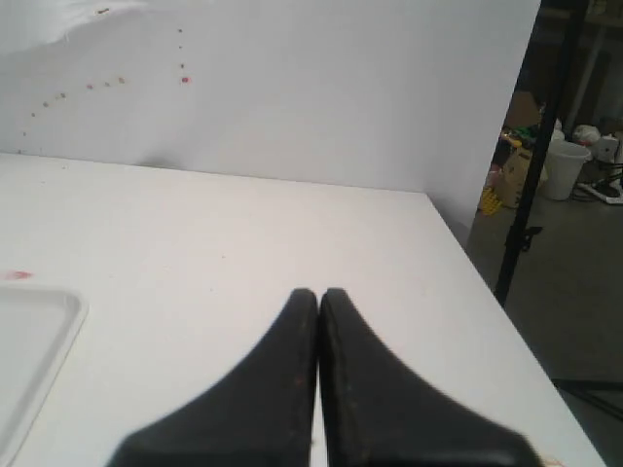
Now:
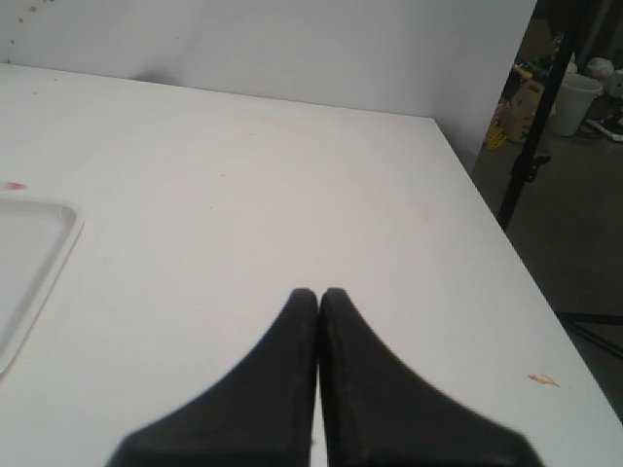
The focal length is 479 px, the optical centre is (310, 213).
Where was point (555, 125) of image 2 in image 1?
[548, 189]
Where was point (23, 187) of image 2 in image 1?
[30, 275]
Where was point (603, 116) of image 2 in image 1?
[594, 179]
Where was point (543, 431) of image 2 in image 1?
out of view
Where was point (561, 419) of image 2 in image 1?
out of view
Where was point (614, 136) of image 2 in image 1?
[608, 199]
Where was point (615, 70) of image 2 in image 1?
[602, 136]
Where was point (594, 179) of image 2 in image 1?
[592, 242]
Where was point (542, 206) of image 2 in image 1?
[543, 271]
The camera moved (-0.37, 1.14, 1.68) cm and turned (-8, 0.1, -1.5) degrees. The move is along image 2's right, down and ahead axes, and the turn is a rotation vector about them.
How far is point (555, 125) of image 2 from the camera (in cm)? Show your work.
Match in image 1: (548, 189)
Lens distortion: small
Corrected for the turn = (548, 189) rotated by (8, -0.1, 1.5) degrees = (552, 127)
Shift in x = 552 − 555 = -3 px, too small to triangulate
Depth ≈ 296.6 cm
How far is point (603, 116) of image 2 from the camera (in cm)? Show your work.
Match in image 1: (594, 179)
Lens distortion: small
Corrected for the turn = (594, 179) rotated by (8, -0.1, 1.5) degrees = (600, 118)
Shift in x = 600 − 603 = -3 px, too small to triangulate
Depth ≈ 316.1 cm
